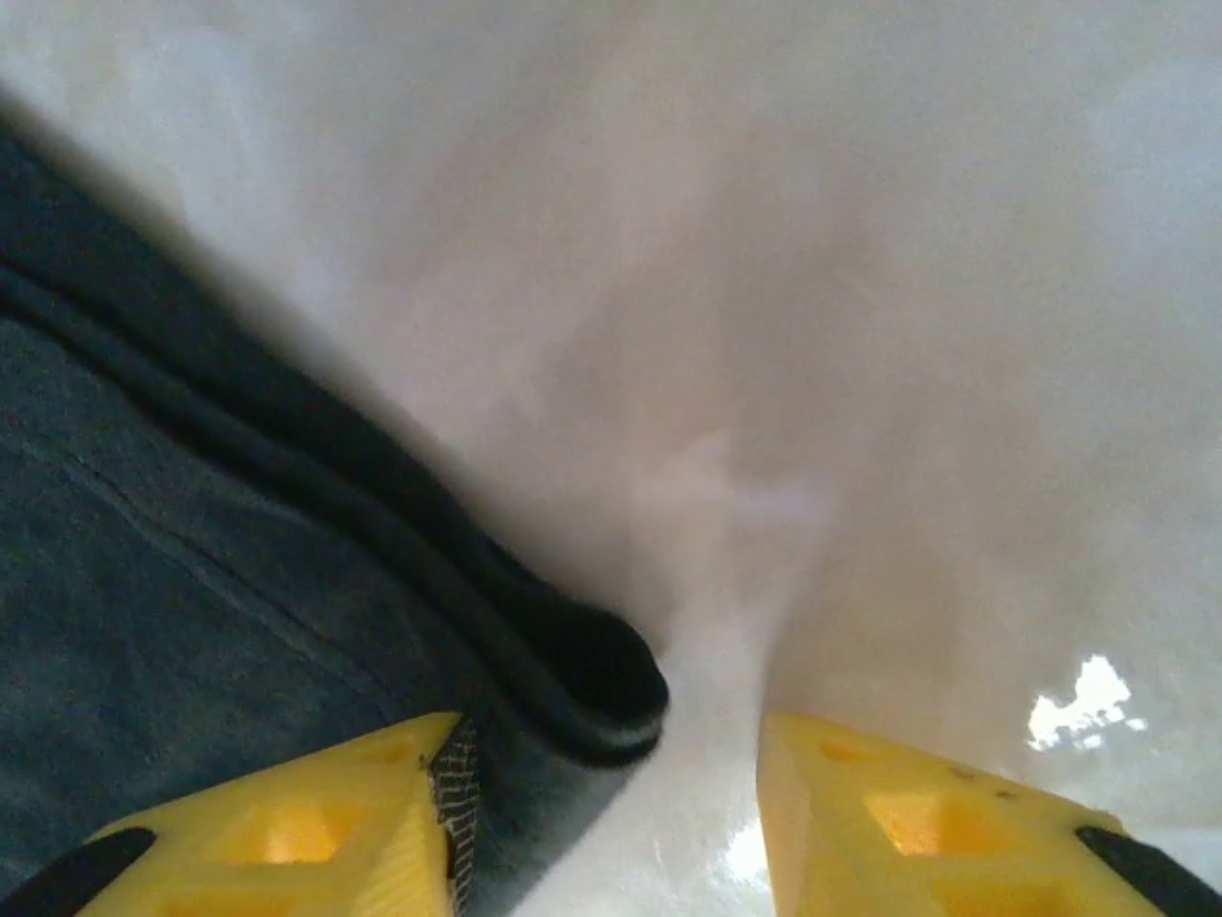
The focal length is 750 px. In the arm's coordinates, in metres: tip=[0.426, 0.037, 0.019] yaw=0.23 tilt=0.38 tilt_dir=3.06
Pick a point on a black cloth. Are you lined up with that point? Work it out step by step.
Black cloth: at (243, 587)
Where the gripper would land: (627, 729)
Gap right in the picture: about -0.058 m
Gap up in the picture: about 0.012 m
Picture right, in the arm's axes = (cos(yaw), sin(yaw)) = (cos(0.23), sin(0.23)) = (0.974, 0.228)
Picture up, in the arm's axes = (-sin(yaw), cos(yaw)) = (-0.228, 0.974)
Move = gap right * picture right + gap up * picture up = -0.058 * (0.974, 0.228) + 0.012 * (-0.228, 0.974) = (-0.059, -0.002) m
Target = tip + move = (0.426, 0.037) + (-0.059, -0.002) = (0.367, 0.035) m
Length of the move = sqrt((-0.059)^2 + (-0.002)^2) = 0.059 m
Lined up (within 0.02 m)? 0.059 >= 0.02, so no
